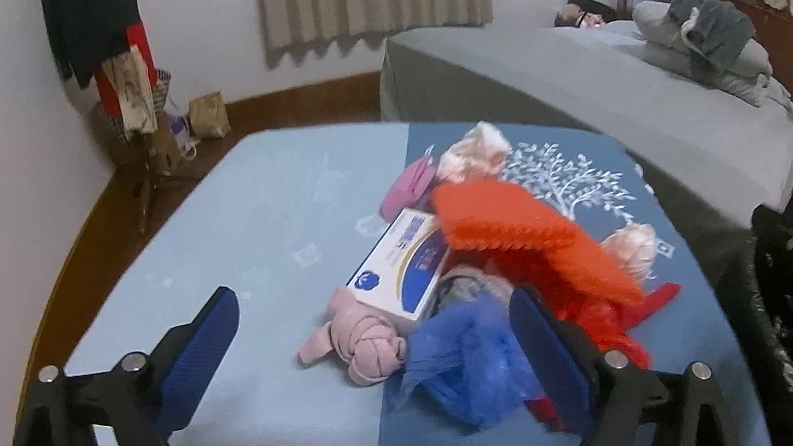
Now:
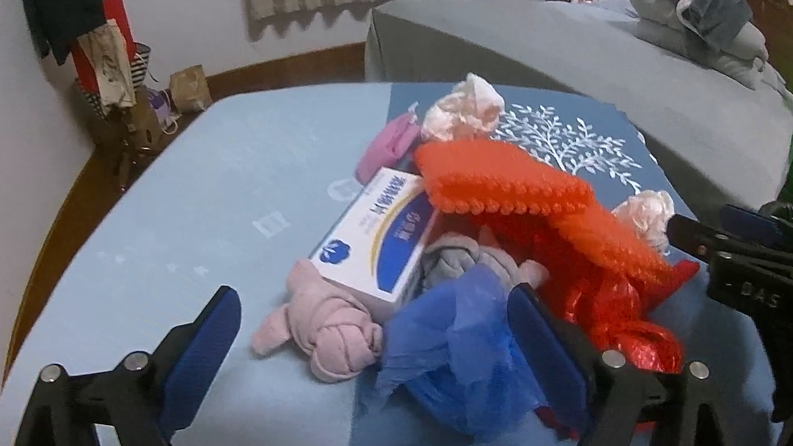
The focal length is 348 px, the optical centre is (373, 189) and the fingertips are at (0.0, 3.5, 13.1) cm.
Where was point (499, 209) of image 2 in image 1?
[499, 246]
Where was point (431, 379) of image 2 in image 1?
[444, 379]
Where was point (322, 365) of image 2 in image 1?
[359, 371]
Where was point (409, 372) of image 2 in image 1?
[426, 373]
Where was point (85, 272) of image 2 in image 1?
[131, 293]
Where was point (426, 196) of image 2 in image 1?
[441, 235]
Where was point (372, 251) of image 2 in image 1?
[397, 279]
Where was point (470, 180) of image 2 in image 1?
[477, 224]
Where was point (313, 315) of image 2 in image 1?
[352, 331]
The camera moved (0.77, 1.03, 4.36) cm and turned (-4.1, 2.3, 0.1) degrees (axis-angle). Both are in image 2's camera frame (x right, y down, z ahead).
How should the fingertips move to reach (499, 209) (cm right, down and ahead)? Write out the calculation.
In image 1: (499, 246)
Lens distortion: too large to triangulate
Depth ≈ 16.6 cm
Right of the camera ≈ 6.3 cm
Down from the camera ≈ 1.0 cm
From the fingertips = (right, down, depth) - fingertips = (6.3, 1.0, 16.6) - (0.0, 3.5, 13.1) = (6.3, -2.5, 3.5) cm
Between the fingers? no
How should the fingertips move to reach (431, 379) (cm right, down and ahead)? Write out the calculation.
In image 1: (444, 379)
Lens distortion: too large to triangulate
Depth ≈ 14.4 cm
Right of the camera ≈ 2.7 cm
Down from the camera ≈ 8.9 cm
From the fingertips = (right, down, depth) - fingertips = (2.7, 8.9, 14.4) - (0.0, 3.5, 13.1) = (2.7, 5.4, 1.3) cm
Between the fingers? no
